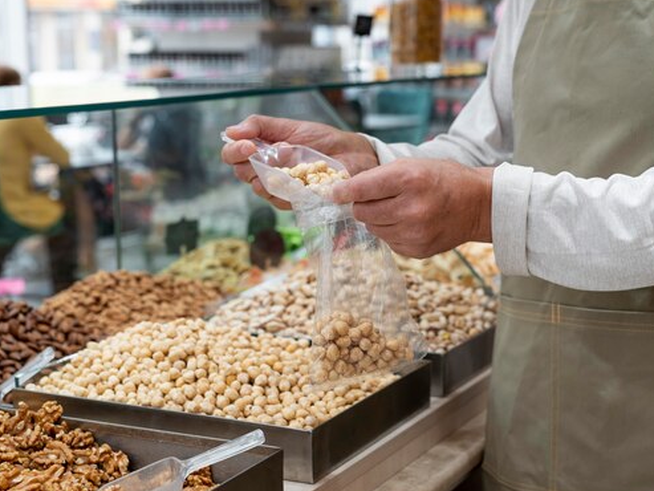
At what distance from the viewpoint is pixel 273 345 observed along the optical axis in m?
2.15

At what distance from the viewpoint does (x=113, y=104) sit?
2255 mm

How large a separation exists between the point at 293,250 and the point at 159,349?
124cm

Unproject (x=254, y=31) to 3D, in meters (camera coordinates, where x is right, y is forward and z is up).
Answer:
(-0.60, 8.80, 1.76)

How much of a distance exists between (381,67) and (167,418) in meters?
2.56

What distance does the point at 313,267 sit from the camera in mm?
1851

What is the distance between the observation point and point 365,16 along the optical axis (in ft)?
11.1

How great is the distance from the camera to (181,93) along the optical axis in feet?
8.44

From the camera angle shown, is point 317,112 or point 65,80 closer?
point 317,112

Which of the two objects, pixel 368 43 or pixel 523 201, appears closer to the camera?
pixel 523 201

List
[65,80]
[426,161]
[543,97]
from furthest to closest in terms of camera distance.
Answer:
[65,80] > [543,97] > [426,161]

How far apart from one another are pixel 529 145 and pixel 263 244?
1.42 metres

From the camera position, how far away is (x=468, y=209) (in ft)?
5.13

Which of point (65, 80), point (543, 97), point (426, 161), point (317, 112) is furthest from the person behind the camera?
point (65, 80)

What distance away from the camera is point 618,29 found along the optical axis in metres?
1.82

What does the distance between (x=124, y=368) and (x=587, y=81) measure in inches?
38.5

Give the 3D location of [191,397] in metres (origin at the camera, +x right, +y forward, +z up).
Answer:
(-0.23, 1.86, -0.26)

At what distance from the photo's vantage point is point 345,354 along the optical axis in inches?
70.1

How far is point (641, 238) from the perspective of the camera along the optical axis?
152 cm

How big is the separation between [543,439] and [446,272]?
0.93 meters

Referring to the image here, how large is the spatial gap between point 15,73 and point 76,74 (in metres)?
3.13

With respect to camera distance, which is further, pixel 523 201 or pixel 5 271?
pixel 5 271

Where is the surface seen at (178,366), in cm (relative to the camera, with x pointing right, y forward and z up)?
(-27, 197, -22)
